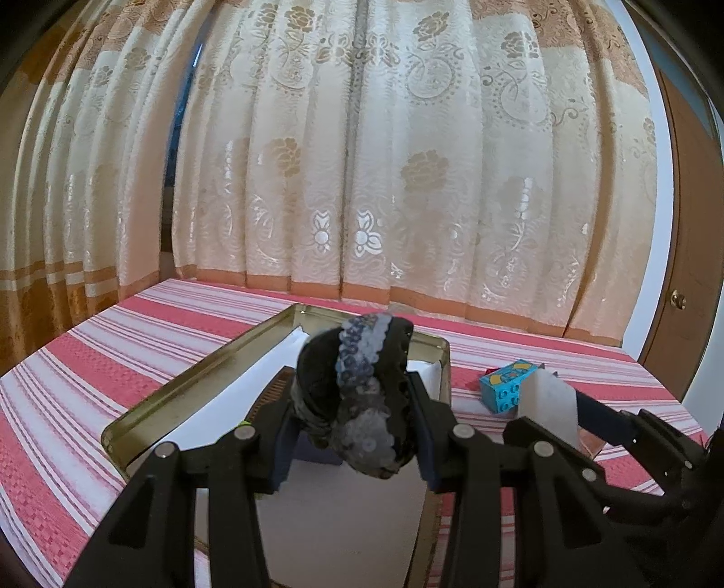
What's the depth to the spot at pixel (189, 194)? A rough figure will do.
46 centimetres
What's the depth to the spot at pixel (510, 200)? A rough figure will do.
42 centimetres
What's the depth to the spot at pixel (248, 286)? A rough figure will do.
53 centimetres
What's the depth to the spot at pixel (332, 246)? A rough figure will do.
48 centimetres
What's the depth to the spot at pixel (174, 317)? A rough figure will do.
36 centimetres
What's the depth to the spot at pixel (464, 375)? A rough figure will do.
33 centimetres
